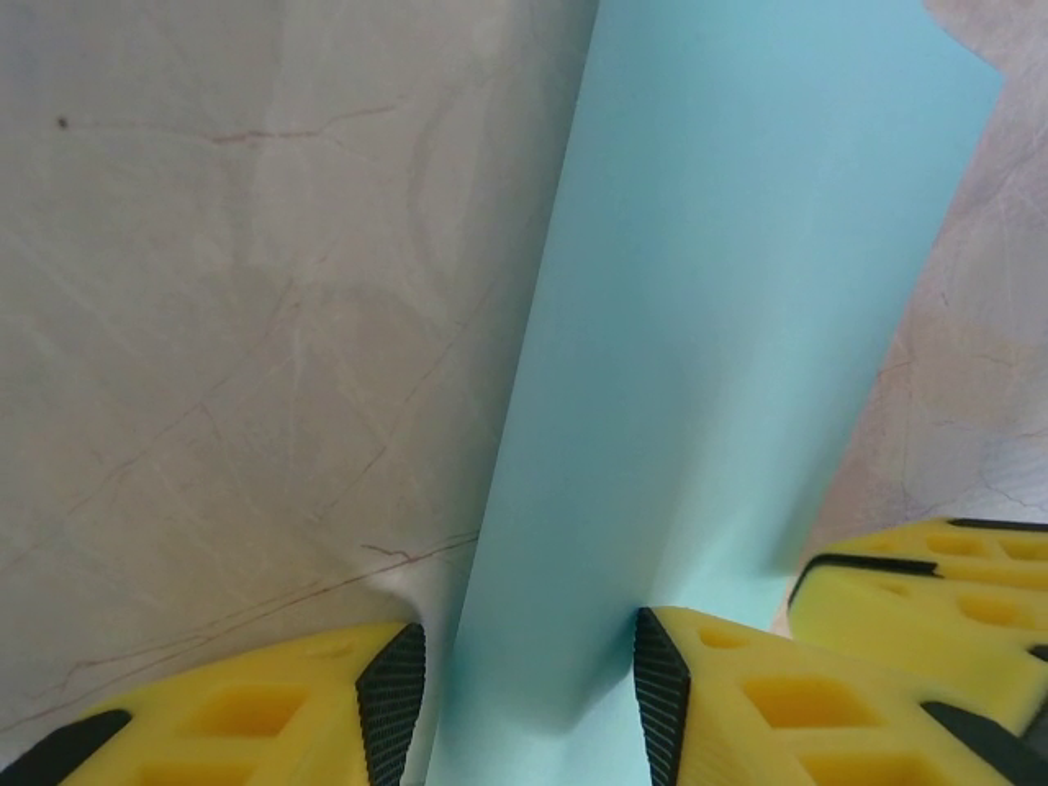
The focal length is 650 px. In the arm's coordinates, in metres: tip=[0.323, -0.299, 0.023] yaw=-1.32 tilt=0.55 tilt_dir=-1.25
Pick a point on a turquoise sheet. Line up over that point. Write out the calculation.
Turquoise sheet: at (770, 151)
Spot straight below the gripper: (520, 638)
Offset right in the image ≈ 0.037 m
Offset up in the image ≈ 0.065 m
Image right, in the arm's axes = (cos(yaw), sin(yaw)) = (cos(-1.32), sin(-1.32)) = (0.248, -0.969)
Image up, in the arm's axes = (-sin(yaw), cos(yaw)) = (0.969, 0.248)
Move = offset right × image right + offset up × image up = 0.037 × (0.248, -0.969) + 0.065 × (0.969, 0.248) = (0.072, -0.020) m
Target = tip + move = (0.323, -0.299) + (0.072, -0.020) = (0.395, -0.319) m
Length of the move = √(0.072² + (-0.020)²) = 0.075 m
Lined up before the move (within 0.02 m)? 0.075 ≥ 0.02, so no
